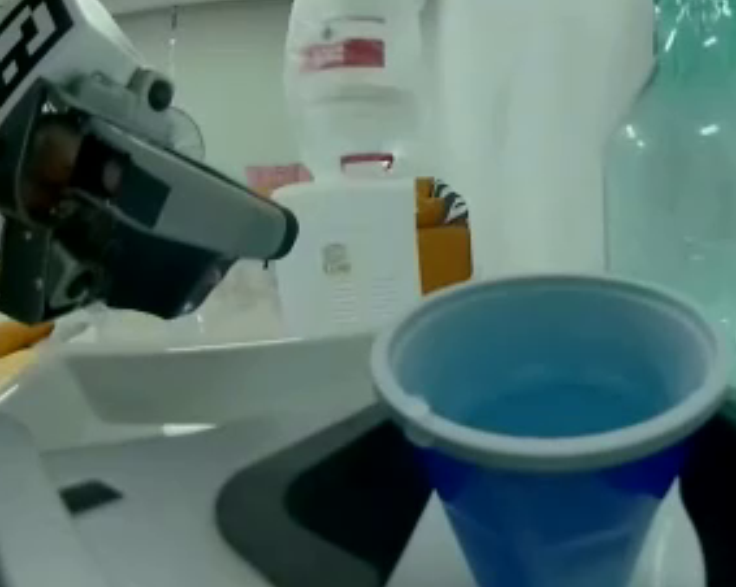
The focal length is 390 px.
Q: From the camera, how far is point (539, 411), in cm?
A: 10.5 centimeters, roughly.
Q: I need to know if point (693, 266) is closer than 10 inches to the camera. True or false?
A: True.
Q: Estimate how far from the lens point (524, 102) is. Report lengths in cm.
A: Approximately 79.3 centimeters.
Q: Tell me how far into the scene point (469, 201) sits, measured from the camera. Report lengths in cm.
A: It's roughly 181.8 centimeters from the lens.
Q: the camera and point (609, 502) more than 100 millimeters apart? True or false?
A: False.
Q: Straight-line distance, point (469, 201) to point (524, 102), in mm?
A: Looks like 1034 millimeters.
